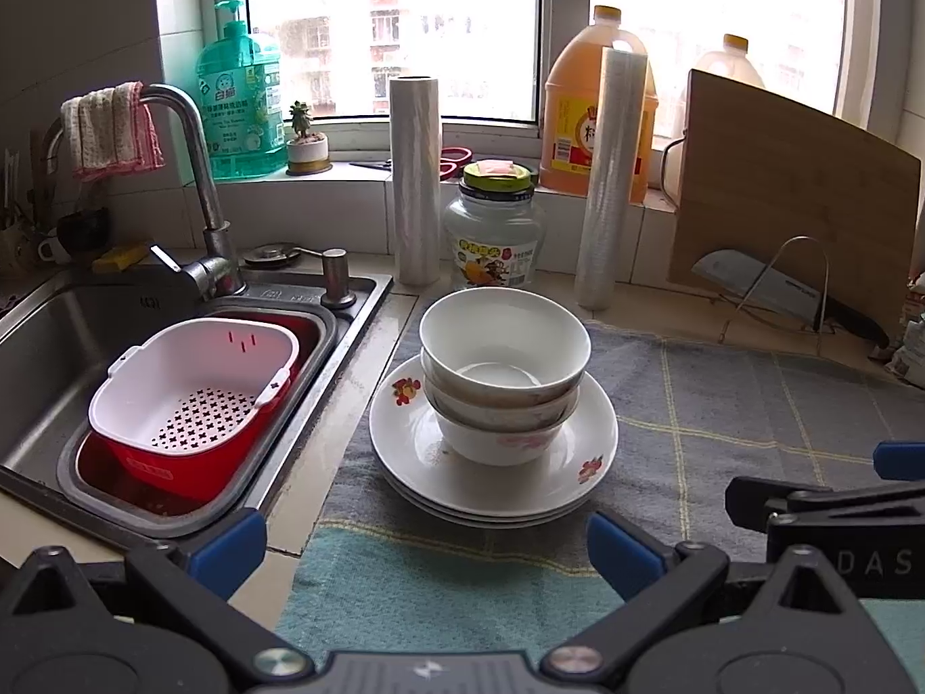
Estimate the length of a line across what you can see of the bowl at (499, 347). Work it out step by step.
True span ≈ 11.0 cm
Edges: (423, 347), (590, 347)
Span in pixels = 590 - 423 = 167 px
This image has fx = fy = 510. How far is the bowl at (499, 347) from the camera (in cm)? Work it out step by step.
Depth = focal length × true span / span in pixels = 510 × 11.0 / 167 = 33.6 cm
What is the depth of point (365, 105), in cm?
68.8
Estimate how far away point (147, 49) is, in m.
0.520
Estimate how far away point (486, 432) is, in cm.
31.4
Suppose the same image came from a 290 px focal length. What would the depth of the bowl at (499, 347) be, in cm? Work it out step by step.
Depth = focal length × true span / span in pixels = 290 × 11.0 / 167 = 19.1 cm
